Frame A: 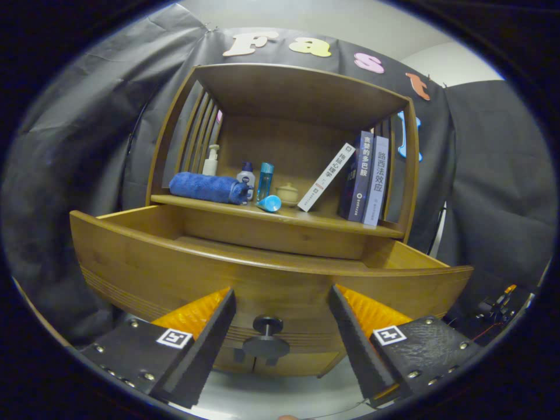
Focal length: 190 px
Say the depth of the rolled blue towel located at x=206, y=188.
About 0.371 meters
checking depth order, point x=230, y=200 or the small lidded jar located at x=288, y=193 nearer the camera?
Point x=230, y=200
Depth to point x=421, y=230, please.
About 0.753 meters
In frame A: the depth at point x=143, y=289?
About 0.141 meters
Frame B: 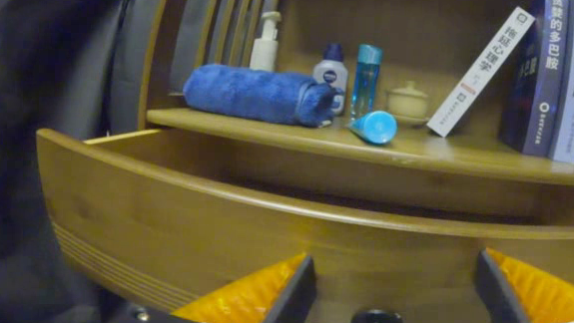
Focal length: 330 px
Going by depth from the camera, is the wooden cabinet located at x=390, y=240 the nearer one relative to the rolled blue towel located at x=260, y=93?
Yes
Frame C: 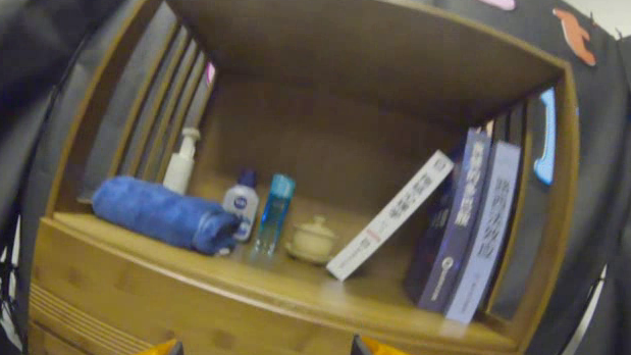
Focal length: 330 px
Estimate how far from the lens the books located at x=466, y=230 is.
About 0.378 meters
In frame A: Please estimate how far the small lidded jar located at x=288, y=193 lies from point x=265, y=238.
About 0.175 meters
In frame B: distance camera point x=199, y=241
About 0.178 meters
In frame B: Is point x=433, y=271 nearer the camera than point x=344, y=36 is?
Yes
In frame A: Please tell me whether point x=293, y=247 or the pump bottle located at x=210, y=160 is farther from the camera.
The pump bottle located at x=210, y=160
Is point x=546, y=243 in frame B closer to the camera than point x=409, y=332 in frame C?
Yes
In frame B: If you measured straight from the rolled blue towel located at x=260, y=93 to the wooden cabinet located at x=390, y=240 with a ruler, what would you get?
About 0.249 meters
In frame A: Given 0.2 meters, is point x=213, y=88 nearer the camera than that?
No
